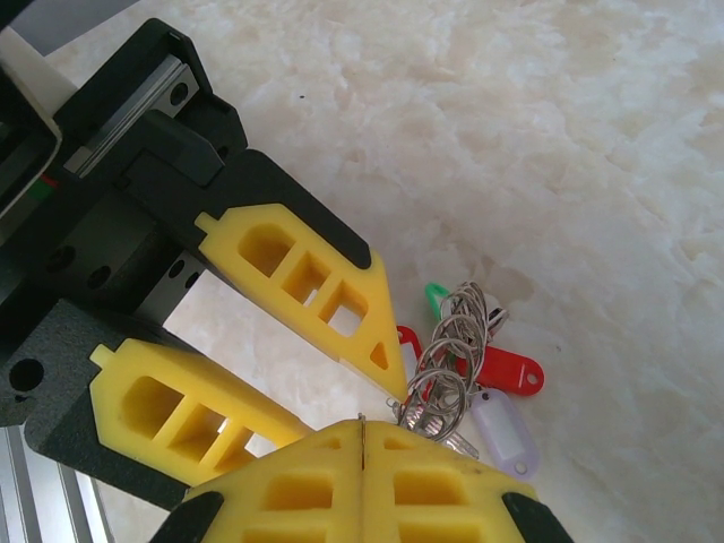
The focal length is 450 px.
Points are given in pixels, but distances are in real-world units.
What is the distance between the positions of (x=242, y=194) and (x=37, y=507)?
0.30m

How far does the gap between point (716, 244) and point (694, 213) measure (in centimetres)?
2.3

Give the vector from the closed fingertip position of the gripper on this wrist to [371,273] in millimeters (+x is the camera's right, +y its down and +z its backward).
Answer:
(2, -36, -18)

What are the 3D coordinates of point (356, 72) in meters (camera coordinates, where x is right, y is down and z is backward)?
(-0.005, -0.175, -0.381)

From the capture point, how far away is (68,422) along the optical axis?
0.284 feet

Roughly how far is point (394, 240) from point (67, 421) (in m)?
0.24

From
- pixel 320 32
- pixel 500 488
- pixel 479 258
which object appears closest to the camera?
pixel 500 488

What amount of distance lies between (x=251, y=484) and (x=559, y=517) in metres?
0.21

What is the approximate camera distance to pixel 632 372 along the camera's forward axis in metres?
0.24

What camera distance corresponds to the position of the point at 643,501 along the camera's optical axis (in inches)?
8.44

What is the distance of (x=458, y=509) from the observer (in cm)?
6.0

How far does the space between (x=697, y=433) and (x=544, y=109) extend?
229 millimetres

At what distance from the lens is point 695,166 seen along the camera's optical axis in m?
0.28

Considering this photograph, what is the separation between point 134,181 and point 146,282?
42 mm

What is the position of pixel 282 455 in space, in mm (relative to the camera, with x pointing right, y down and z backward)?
(-14, 30, -75)

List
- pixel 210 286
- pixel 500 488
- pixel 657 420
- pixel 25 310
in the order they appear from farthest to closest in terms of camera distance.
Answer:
pixel 210 286, pixel 657 420, pixel 25 310, pixel 500 488

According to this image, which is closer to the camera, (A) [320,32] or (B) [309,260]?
(B) [309,260]

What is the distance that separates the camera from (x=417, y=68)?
0.37 meters

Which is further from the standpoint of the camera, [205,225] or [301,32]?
[301,32]

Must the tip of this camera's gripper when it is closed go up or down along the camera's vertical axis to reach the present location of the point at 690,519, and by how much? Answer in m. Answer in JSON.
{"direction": "down", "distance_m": 0.080}

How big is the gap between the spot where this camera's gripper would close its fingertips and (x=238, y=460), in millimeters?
32

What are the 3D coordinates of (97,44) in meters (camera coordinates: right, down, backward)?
(-0.290, -0.254, -0.483)

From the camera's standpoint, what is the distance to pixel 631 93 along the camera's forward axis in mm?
315

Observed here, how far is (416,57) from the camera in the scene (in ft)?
1.23

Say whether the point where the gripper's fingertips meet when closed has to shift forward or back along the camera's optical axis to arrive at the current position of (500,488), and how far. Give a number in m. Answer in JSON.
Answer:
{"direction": "back", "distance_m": 0.029}

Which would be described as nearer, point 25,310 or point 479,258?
point 25,310

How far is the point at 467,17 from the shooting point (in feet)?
1.25
